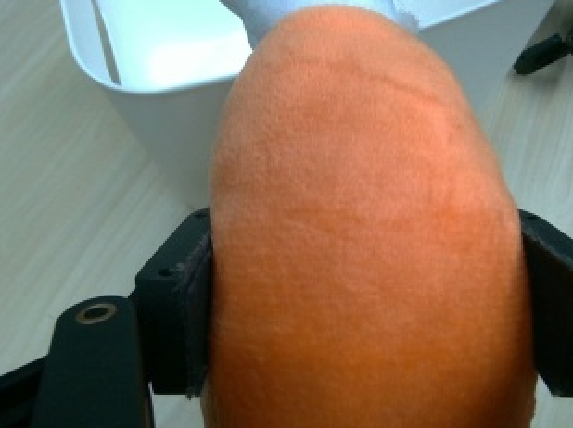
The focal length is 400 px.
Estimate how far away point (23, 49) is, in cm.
35.2
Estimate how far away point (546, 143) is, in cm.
32.5
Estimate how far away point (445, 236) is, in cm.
7.1
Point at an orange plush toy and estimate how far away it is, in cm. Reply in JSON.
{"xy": [371, 315], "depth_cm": 6.6}
